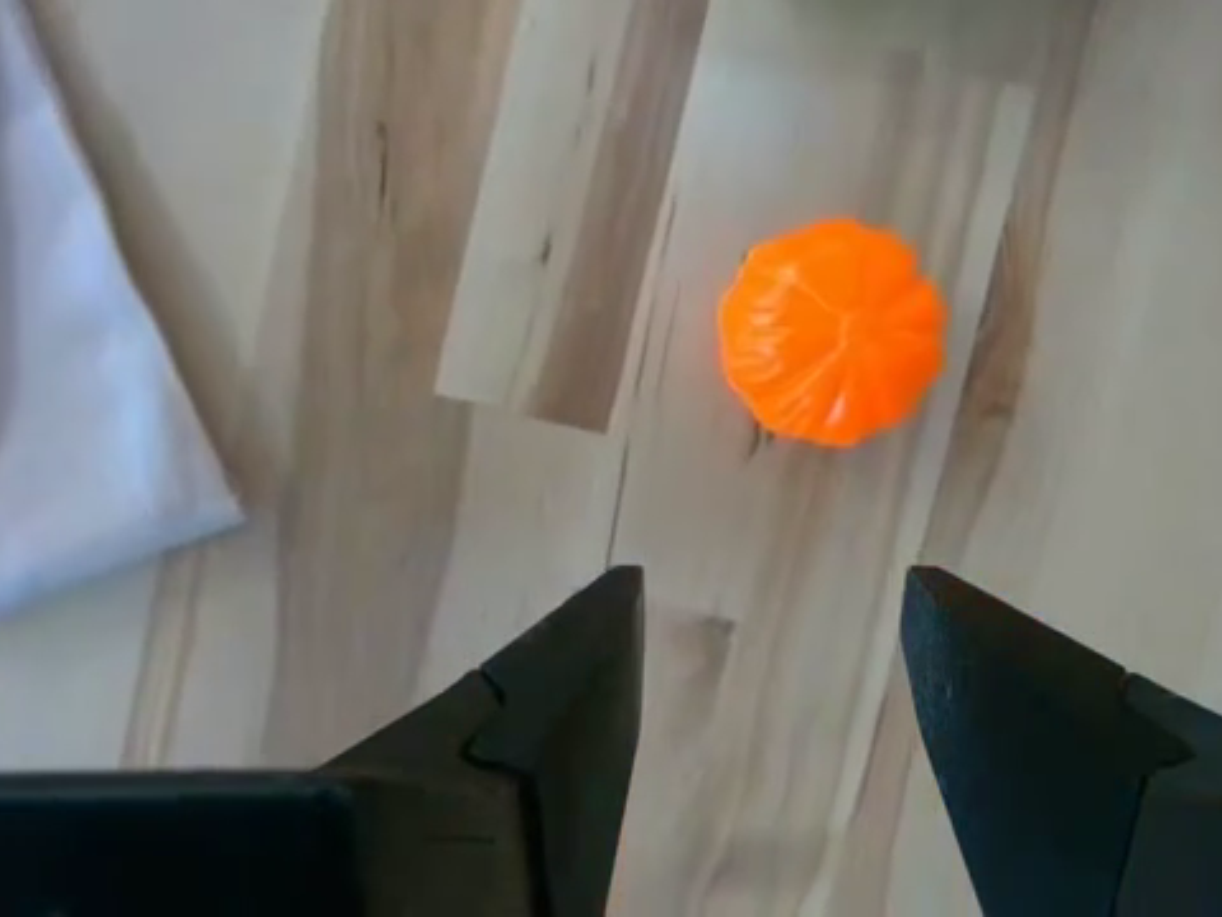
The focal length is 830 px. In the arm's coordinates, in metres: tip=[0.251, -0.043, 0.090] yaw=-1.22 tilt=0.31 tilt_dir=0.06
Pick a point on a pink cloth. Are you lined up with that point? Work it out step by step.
Pink cloth: at (64, 469)
Where the gripper would land: (718, 523)
Offset right in the picture ≈ -0.155 m
Offset up in the picture ≈ 0.016 m
Picture right, in the arm's axes = (cos(yaw), sin(yaw)) = (cos(-1.22), sin(-1.22)) = (0.344, -0.939)
Picture up, in the arm's axes = (-sin(yaw), cos(yaw)) = (0.939, 0.344)
Move = offset right × picture right + offset up × picture up = -0.155 × (0.344, -0.939) + 0.016 × (0.939, 0.344) = (-0.038, 0.151) m
New position = tip + move = (0.251, -0.043) + (-0.038, 0.151) = (0.213, 0.108) m
Length of the move = √((-0.038)² + 0.151²) = 0.156 m
Lined up (within 0.02 m)? 0.156 ≥ 0.02, so no
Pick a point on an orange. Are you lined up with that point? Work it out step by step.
Orange: at (828, 309)
Where the gripper would land: (718, 523)
Offset right in the picture ≈ 0.022 m
Offset up in the picture ≈ 0.051 m
Picture right, in the arm's axes = (cos(yaw), sin(yaw)) = (cos(-1.22), sin(-1.22)) = (0.344, -0.939)
Picture up, in the arm's axes = (-sin(yaw), cos(yaw)) = (0.939, 0.344)
Move = offset right × picture right + offset up × picture up = 0.022 × (0.344, -0.939) + 0.051 × (0.939, 0.344) = (0.055, -0.003) m
New position = tip + move = (0.251, -0.043) + (0.055, -0.003) = (0.306, -0.046) m
Length of the move = √(0.055² + (-0.003)²) = 0.055 m
Lined up (within 0.02 m)? 0.055 ≥ 0.02, so no
